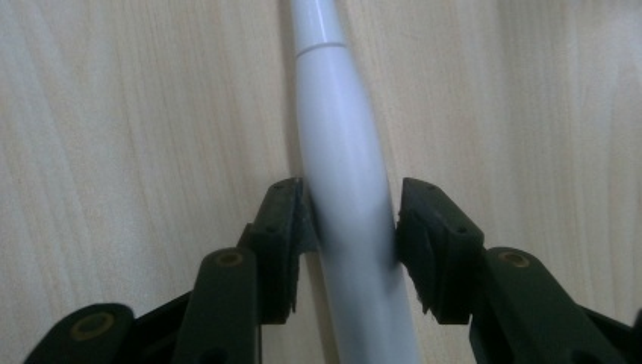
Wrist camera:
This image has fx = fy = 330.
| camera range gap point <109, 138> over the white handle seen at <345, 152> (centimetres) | 2.2 |
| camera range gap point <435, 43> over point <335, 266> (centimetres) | 2.8 |
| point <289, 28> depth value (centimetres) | 11.2 |
